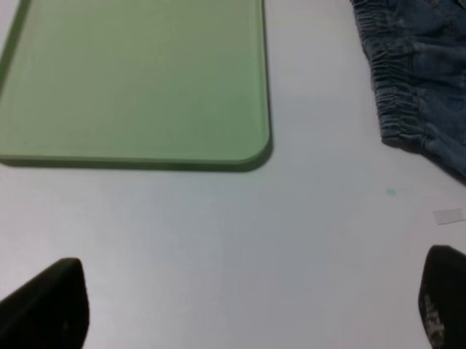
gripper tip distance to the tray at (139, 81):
29 cm.
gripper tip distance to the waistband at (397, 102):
30 cm.
